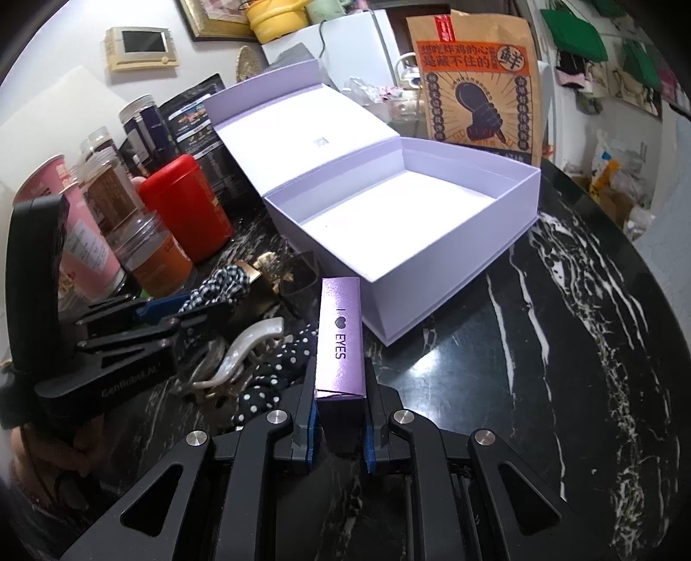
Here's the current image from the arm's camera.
Q: How much distance separates the camera from the empty lilac box at (454, 276)?
a. 8.7 centimeters b. 17.9 centimeters c. 4.2 centimeters d. 36.8 centimeters
A: b
Q: How much distance separates the camera from the light purple carton at (339, 341)?
a. 28.3 centimeters b. 15.4 centimeters c. 8.4 centimeters
A: c
Q: How much distance separates the camera from the surface at (365, 77)?
a. 38.2 centimeters b. 77.0 centimeters c. 18.9 centimeters d. 155.2 centimeters
A: b
